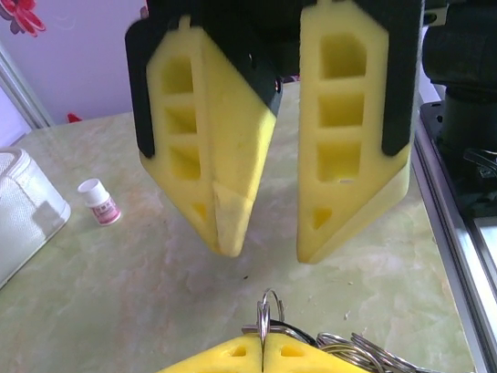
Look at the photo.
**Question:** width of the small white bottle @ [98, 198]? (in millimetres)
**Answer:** About 26 mm across.

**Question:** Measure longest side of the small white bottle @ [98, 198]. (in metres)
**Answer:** It's 0.055 m long.

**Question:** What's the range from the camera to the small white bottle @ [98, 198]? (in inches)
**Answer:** Roughly 15.7 in from the viewpoint.

